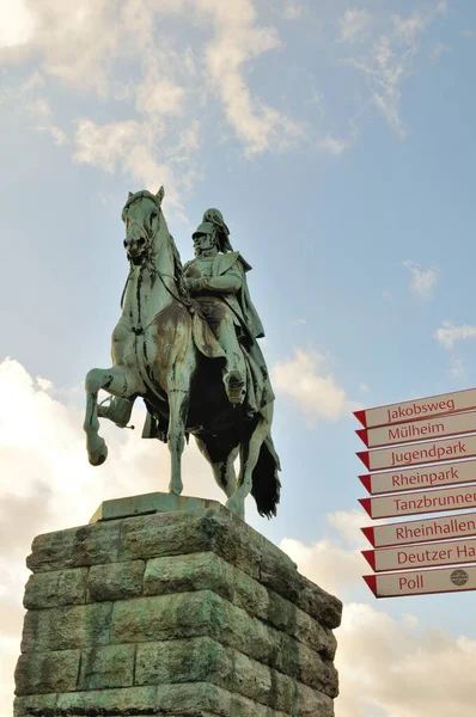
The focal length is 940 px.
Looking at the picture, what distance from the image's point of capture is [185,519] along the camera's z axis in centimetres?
776

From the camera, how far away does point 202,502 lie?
318 inches

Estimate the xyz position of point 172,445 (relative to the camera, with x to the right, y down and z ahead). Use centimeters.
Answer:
(-59, 78, 850)

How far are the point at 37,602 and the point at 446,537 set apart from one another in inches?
222

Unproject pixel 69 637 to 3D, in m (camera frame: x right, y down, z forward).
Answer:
(-1.39, 2.31, 7.78)

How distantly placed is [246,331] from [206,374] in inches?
35.3

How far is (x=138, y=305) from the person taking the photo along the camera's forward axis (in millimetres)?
8977

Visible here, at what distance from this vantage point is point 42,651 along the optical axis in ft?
25.8

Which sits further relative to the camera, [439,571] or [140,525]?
[439,571]

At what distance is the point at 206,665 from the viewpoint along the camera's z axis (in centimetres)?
710

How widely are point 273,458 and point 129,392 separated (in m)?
2.20

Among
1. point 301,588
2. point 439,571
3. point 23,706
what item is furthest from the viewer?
point 439,571

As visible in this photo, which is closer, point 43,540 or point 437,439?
point 43,540

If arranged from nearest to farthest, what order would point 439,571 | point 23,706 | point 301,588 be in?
point 23,706 → point 301,588 → point 439,571

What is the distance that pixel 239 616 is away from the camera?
7734 mm

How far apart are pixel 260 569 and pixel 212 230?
13.5 feet

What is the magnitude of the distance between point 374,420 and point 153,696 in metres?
6.58

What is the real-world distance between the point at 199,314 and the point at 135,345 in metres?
0.78

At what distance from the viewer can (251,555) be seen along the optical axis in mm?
8156

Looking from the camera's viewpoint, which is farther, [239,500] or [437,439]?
[437,439]

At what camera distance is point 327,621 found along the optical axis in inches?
378

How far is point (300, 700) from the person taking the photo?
862cm

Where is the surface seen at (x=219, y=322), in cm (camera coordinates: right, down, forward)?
(-19, -36, 939)
